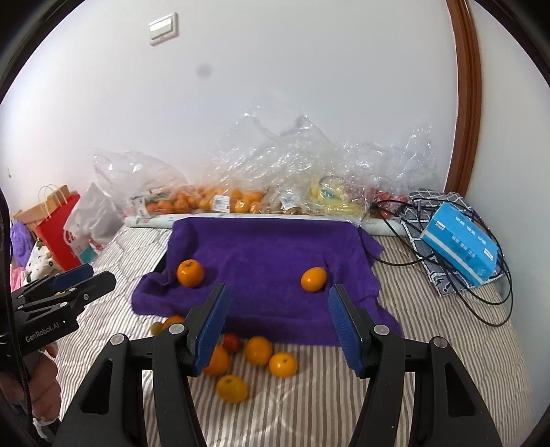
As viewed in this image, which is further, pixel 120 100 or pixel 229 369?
pixel 120 100

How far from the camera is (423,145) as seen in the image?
1.229ft

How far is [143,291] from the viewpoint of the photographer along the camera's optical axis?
26.5 centimetres

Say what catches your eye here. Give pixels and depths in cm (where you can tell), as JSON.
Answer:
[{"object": "soft striped bedding", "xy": [464, 335]}, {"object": "purple towel", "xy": [268, 254], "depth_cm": 36.4}]

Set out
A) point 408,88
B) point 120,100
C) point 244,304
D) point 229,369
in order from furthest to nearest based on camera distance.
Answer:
point 120,100, point 408,88, point 244,304, point 229,369

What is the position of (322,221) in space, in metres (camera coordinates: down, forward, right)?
(-0.023, 0.378, 0.078)

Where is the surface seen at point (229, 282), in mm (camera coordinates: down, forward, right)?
(76, 319, -78)

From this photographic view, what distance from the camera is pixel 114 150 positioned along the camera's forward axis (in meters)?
0.483

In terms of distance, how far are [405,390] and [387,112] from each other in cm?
54.5

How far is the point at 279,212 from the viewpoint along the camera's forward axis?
431mm

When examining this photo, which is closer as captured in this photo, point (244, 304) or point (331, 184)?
point (244, 304)

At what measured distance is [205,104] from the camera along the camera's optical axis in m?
0.421

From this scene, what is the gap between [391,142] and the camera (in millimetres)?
444

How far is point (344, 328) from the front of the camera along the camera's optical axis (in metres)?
0.085

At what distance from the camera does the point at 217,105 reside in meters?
0.424

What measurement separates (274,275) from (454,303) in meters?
0.310

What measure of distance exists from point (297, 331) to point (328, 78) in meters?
0.494

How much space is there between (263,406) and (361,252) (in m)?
0.253
